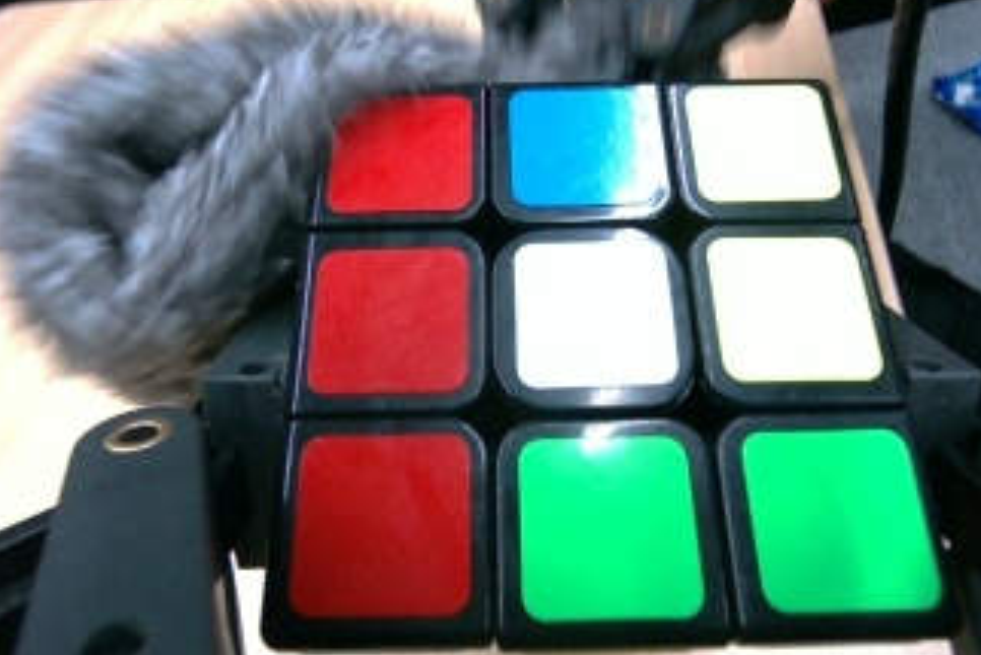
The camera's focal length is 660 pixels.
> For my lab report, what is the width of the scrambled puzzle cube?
6.5 centimeters
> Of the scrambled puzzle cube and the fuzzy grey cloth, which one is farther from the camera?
the fuzzy grey cloth
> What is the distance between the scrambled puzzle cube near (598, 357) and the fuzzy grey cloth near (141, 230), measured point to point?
7.0 centimeters
